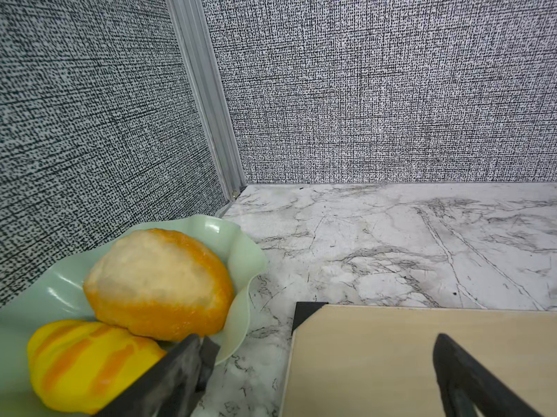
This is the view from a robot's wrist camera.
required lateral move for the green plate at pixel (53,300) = Left
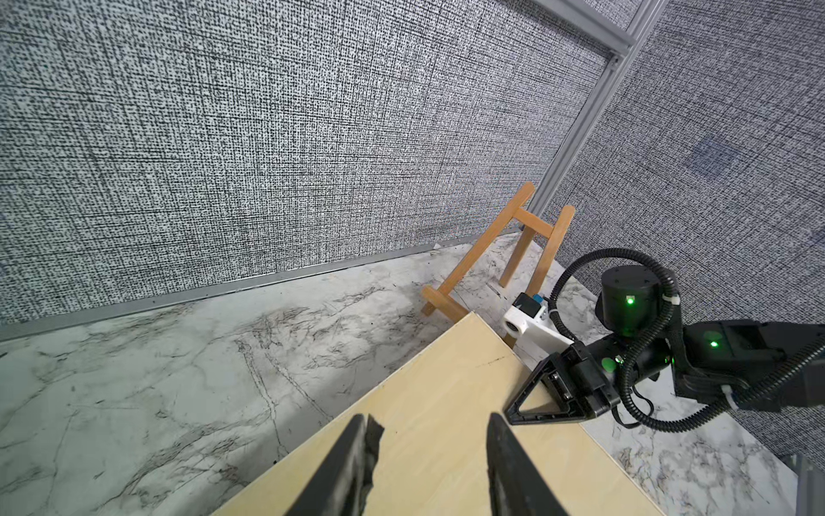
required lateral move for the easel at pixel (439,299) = Right
